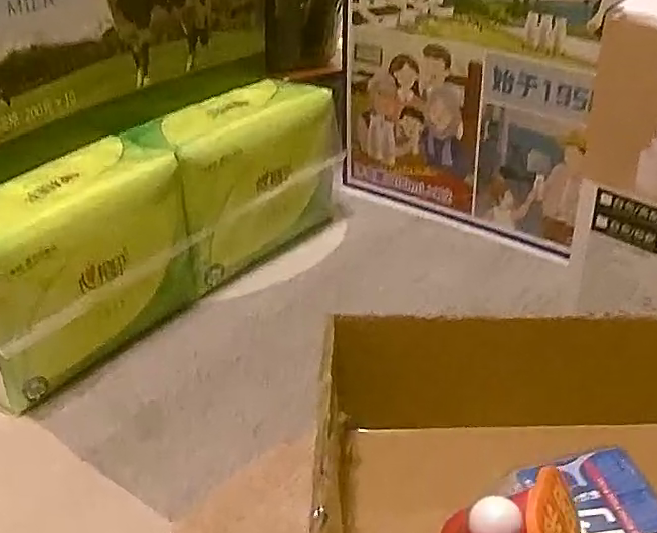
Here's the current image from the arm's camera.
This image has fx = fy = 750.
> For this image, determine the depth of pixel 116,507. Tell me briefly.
Roughly 0.303 m from the viewpoint.
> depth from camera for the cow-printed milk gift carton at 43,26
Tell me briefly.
Around 0.370 m.
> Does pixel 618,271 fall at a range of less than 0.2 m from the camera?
no
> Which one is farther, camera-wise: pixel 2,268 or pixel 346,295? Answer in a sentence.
I'd go with pixel 346,295.
